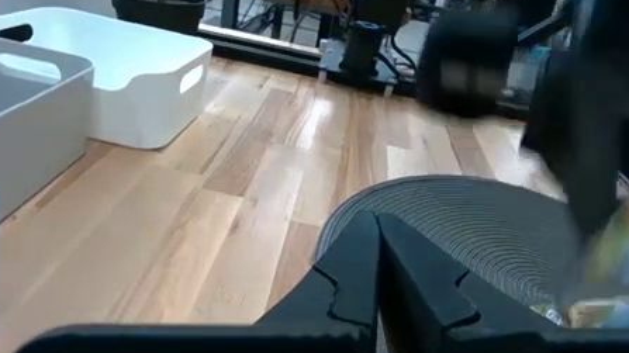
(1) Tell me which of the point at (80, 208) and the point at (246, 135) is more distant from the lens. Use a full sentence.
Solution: Ranking the point at (80, 208) and the point at (246, 135) by depth, the farther comes out as the point at (246, 135).
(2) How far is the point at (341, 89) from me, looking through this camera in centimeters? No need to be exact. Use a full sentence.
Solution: The point at (341, 89) appears at a camera distance of 71 centimetres.
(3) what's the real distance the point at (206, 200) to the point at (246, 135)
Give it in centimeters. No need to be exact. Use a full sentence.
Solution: The point at (246, 135) lies at a distance from the point at (206, 200) of about 14 centimetres.
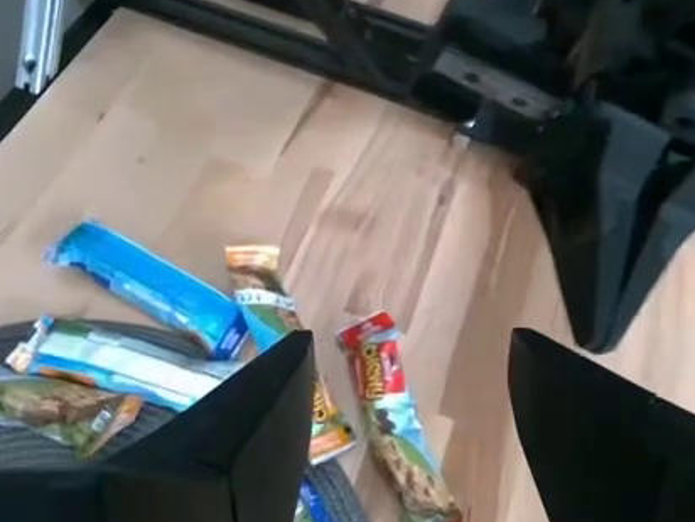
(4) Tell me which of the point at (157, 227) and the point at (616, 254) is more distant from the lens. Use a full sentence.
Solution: Ranking the point at (157, 227) and the point at (616, 254) by depth, the farther comes out as the point at (157, 227).
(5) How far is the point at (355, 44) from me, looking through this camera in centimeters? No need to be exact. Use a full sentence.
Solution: The point at (355, 44) appears at a camera distance of 41 centimetres.
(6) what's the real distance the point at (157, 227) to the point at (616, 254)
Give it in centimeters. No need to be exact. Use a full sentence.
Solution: The point at (616, 254) lies at a distance from the point at (157, 227) of about 29 centimetres.
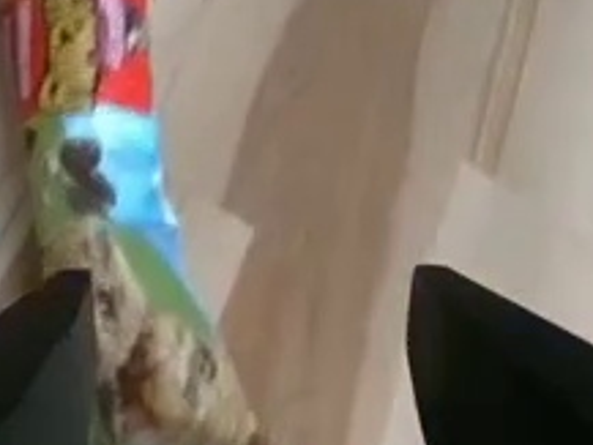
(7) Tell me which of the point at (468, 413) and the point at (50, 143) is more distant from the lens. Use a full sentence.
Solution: Ranking the point at (468, 413) and the point at (50, 143) by depth, the farther comes out as the point at (50, 143).
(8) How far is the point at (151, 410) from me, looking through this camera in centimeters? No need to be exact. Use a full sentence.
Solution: The point at (151, 410) appears at a camera distance of 15 centimetres.
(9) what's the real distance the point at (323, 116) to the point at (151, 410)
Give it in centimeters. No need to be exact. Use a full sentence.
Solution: The point at (151, 410) lies at a distance from the point at (323, 116) of about 10 centimetres.
